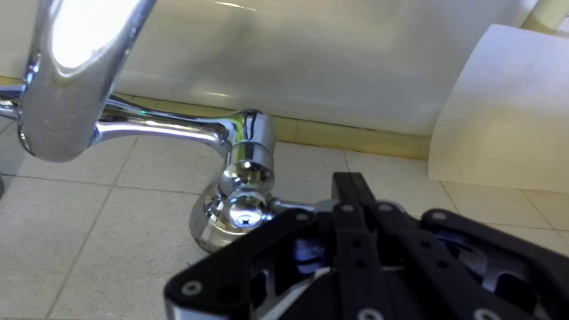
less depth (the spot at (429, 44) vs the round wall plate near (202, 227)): The round wall plate near (202, 227).
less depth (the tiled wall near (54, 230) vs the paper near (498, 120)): The tiled wall.
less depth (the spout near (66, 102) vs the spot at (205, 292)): The spot at (205, 292).
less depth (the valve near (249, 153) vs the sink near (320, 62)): The valve.
